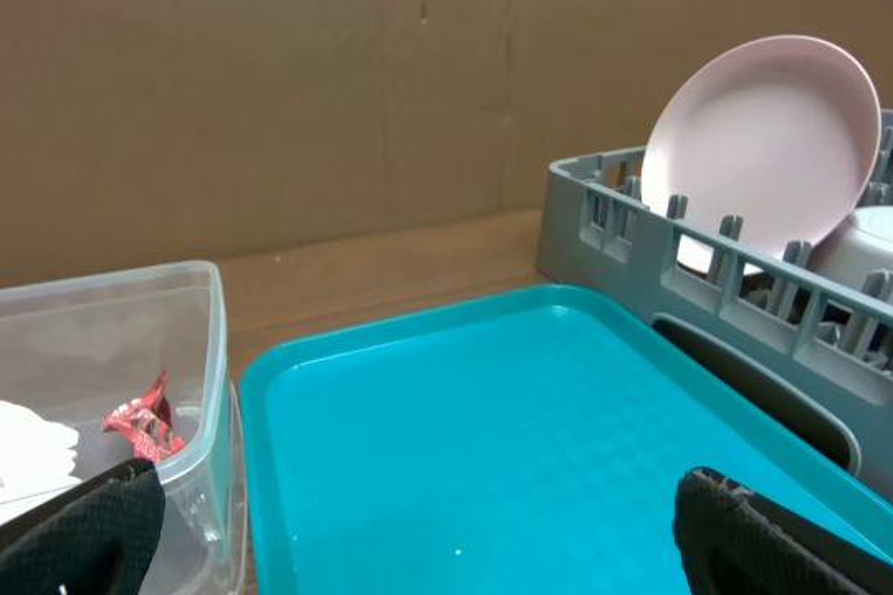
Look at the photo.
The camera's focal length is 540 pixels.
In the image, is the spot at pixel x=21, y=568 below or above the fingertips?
below
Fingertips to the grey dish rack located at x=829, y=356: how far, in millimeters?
300
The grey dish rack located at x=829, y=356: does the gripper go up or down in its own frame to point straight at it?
down
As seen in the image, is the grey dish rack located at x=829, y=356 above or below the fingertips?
above
